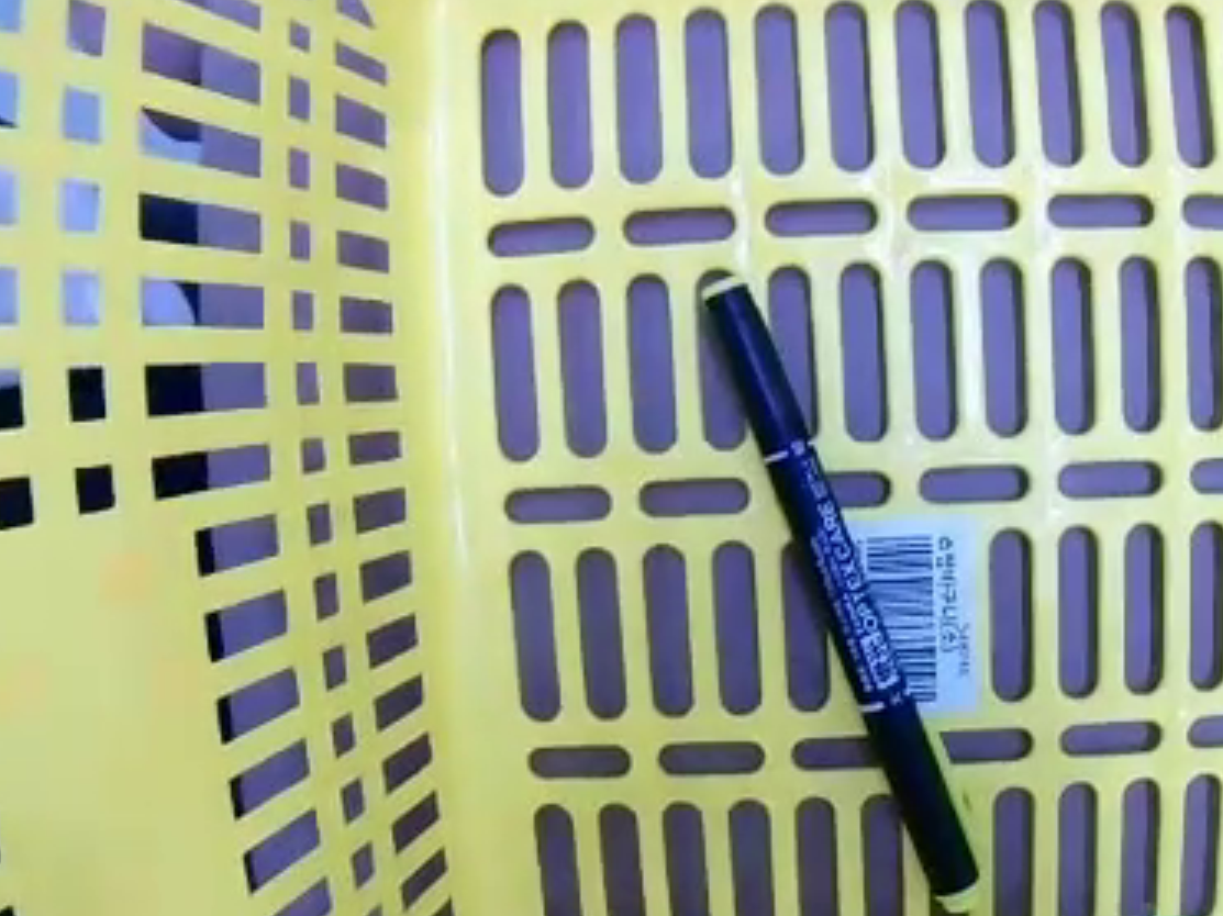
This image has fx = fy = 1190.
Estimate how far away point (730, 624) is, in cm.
23.8
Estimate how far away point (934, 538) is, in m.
0.233
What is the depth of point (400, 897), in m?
0.212
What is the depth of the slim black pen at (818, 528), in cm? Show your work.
True size ~ 13.3 cm
Endpoints: (718, 277), (965, 898)
Size in pixels = sqrt((965 - 718)**2 + (898 - 277)**2) = 668 px
Distance = focal length * true size / size in pixels = 1190 * 13.3 / 668 = 23.7 cm
